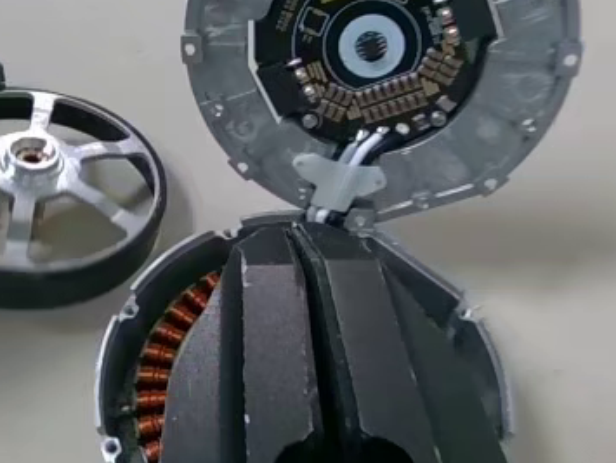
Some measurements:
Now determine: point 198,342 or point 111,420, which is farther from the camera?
Point 111,420.
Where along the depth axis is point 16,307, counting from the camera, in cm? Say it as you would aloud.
Nineteen centimetres.
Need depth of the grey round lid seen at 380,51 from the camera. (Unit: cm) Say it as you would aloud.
Seventeen centimetres.
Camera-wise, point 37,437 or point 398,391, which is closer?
Point 398,391.
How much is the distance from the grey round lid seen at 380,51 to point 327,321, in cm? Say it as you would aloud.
Eleven centimetres.
